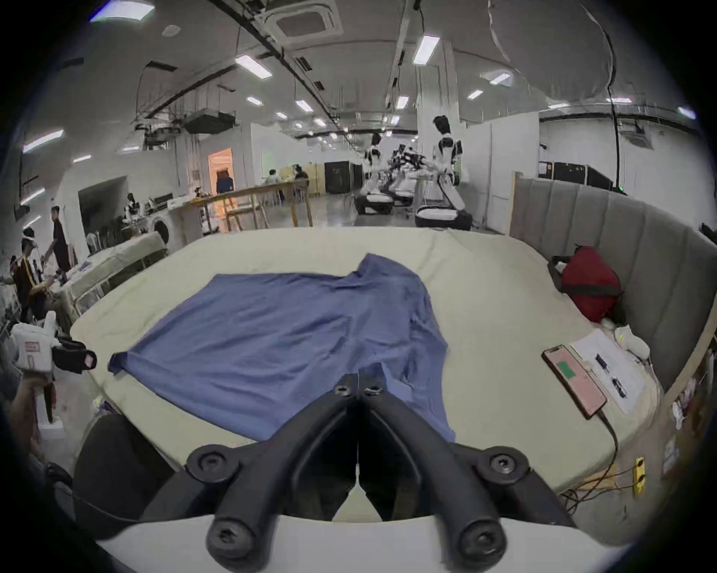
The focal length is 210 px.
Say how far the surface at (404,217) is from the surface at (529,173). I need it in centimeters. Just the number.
222.3
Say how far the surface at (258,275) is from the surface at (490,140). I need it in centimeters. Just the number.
353.9
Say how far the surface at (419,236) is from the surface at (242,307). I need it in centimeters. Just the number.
78.0
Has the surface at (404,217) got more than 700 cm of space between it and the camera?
no
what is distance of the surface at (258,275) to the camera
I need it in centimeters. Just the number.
57.5
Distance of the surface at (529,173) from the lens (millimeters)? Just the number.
1726
